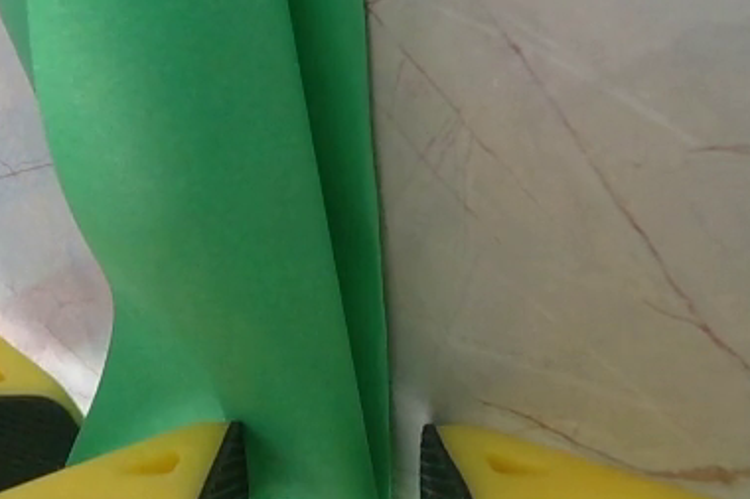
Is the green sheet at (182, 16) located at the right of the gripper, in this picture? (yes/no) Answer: no
